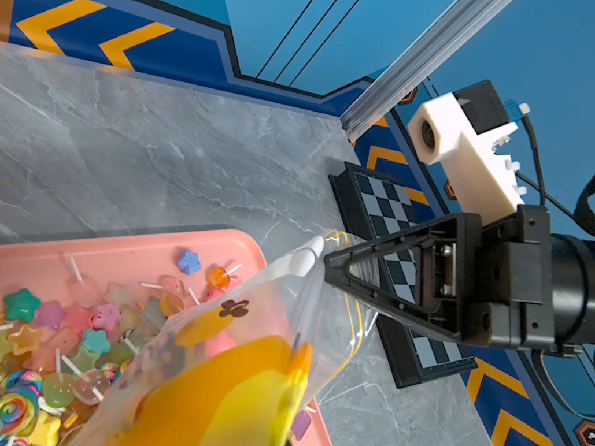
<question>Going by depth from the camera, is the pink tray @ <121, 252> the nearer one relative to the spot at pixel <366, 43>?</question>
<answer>yes</answer>
